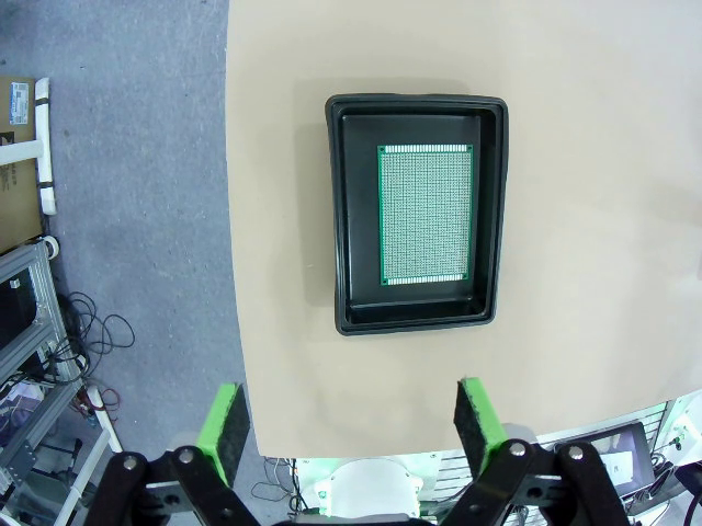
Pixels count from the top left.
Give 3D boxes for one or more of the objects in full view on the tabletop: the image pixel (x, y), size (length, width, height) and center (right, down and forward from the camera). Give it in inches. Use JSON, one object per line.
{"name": "black plastic tray", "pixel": [357, 124], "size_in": [7.5, 5.4, 1.3], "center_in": [2.1, -1.4, 12.2]}

